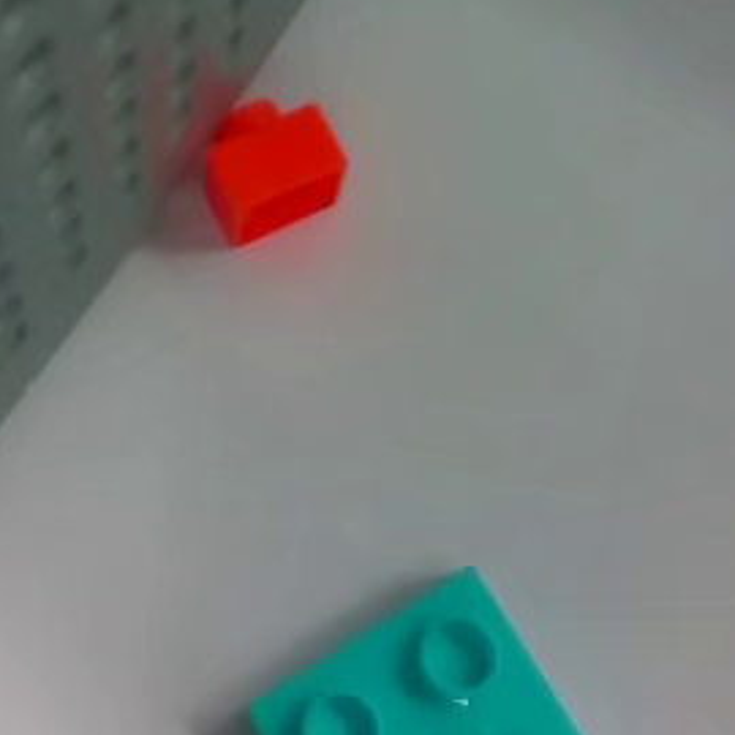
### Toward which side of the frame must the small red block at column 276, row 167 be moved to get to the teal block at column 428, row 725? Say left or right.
Right

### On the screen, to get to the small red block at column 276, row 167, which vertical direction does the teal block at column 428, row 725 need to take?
Up

